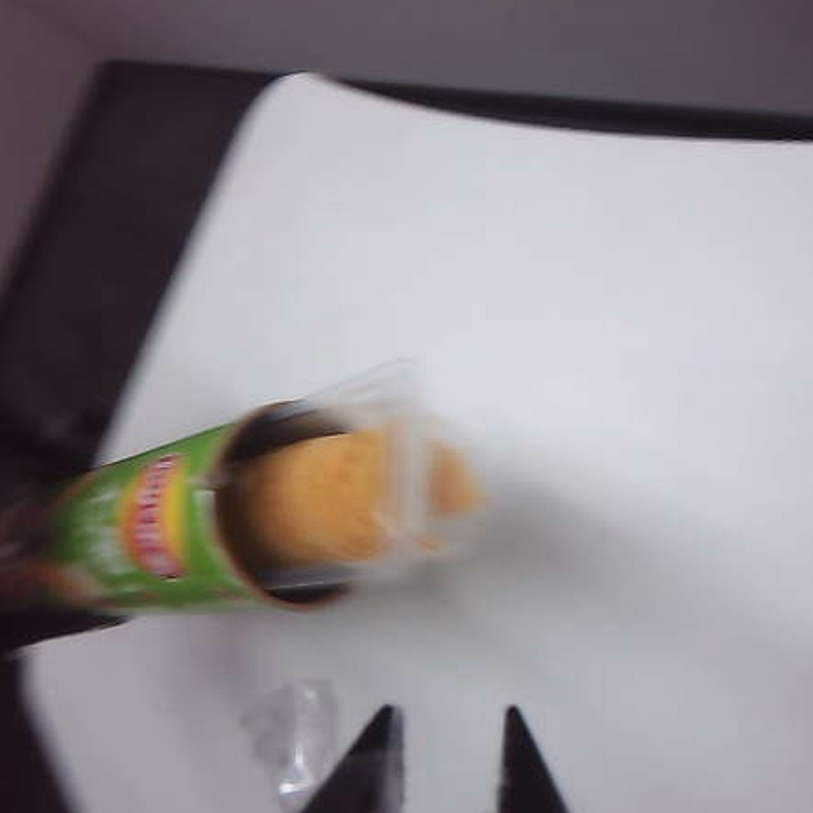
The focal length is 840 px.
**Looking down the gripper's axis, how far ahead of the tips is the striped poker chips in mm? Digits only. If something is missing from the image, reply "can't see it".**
can't see it

